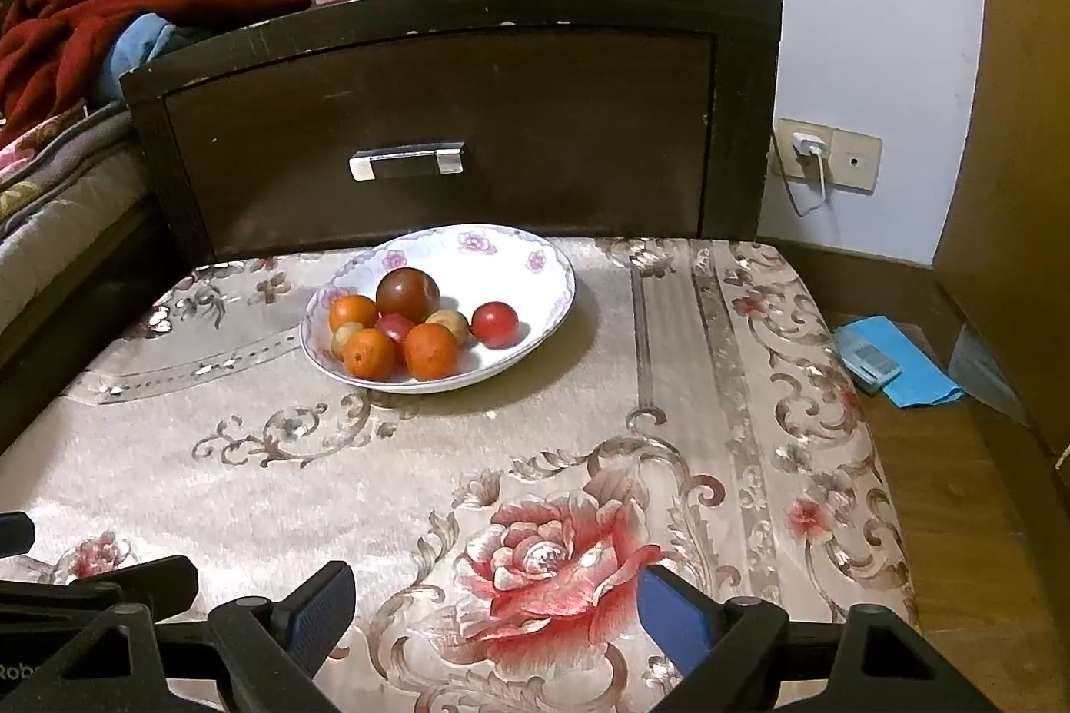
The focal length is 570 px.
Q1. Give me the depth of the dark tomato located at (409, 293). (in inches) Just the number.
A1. 13.9

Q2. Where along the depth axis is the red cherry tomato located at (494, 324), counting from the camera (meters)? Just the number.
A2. 0.339

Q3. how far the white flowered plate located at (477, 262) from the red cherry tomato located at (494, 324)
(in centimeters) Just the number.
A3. 9.6

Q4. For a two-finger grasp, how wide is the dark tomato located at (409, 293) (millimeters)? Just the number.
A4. 42

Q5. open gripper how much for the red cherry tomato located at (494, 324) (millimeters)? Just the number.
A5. 29

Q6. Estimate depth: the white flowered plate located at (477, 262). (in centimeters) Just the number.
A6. 41.1

